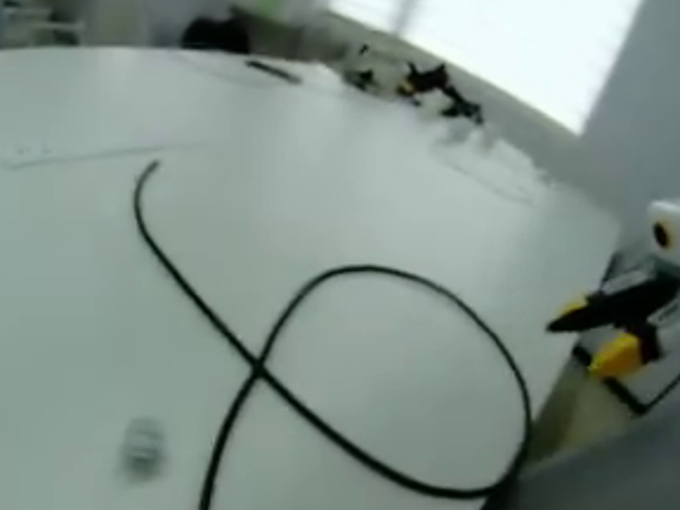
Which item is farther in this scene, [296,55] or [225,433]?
[296,55]

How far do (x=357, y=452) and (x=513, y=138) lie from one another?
239.7 centimetres

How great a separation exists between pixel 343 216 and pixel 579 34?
2156 mm

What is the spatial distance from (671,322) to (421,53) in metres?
2.51

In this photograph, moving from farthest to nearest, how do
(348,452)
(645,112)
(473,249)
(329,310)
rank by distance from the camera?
(645,112) → (473,249) → (329,310) → (348,452)

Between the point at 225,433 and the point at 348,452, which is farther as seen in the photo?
the point at 348,452

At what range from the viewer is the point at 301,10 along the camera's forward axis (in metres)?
2.88

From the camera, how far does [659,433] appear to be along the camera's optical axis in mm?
290

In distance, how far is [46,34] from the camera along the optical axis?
2.02 m

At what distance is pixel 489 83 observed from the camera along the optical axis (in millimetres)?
2420

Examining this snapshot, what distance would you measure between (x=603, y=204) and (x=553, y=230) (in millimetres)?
1403

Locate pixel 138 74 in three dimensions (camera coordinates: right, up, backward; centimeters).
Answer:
(-40.3, 39.4, -94.6)

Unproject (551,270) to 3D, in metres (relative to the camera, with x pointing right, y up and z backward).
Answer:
(0.394, -0.016, -0.876)

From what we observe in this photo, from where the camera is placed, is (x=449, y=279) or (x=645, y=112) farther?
(x=645, y=112)

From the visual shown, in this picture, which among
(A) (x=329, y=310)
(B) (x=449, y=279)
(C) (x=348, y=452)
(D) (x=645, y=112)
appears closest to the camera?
(C) (x=348, y=452)

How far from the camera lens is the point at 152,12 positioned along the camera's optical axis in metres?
1.86

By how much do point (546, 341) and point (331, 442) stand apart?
0.40 m

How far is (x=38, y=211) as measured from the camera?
432mm

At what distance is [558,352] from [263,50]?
2360 mm

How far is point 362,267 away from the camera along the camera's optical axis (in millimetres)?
566

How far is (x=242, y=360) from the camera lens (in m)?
0.37

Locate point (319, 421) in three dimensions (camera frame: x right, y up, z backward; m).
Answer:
(-0.013, -0.119, -0.345)

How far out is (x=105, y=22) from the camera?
2.47 m
